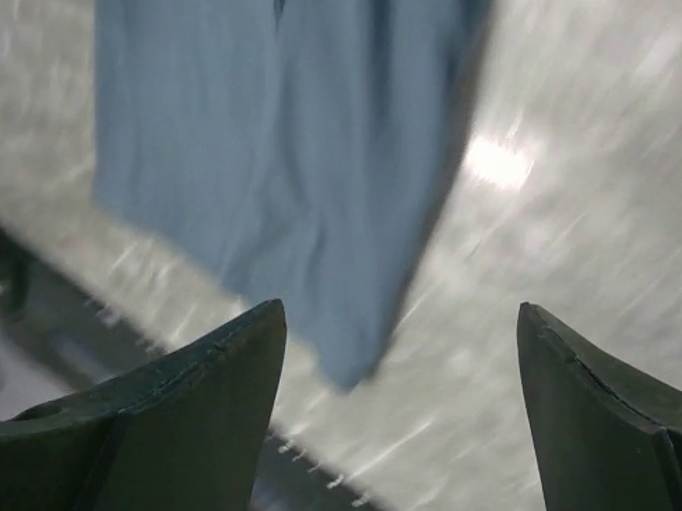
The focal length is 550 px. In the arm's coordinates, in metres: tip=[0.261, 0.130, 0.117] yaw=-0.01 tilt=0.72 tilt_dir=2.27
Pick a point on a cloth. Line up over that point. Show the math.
Cloth: pixel (278, 53)
Going straight down, the gripper lands at: (532, 215)
Offset right in the image ≈ -0.134 m
Offset up in the image ≈ 0.067 m
Image right, in the arm's axes = (cos(yaw), sin(yaw)) = (cos(-0.01), sin(-0.01)) = (1.000, -0.010)
Image up, in the arm's axes = (-sin(yaw), cos(yaw)) = (0.010, 1.000)
Move = offset right · image right + offset up · image up = -0.134 · (1.000, -0.010) + 0.067 · (0.010, 1.000) = (-0.133, 0.068) m
Target = tip + move = (0.261, 0.130) + (-0.133, 0.068) = (0.128, 0.198) m
Length of the move = √((-0.133)² + 0.068²) = 0.149 m
Lined up to begin with (within 0.02 m)? 0.149 ≥ 0.02, so no
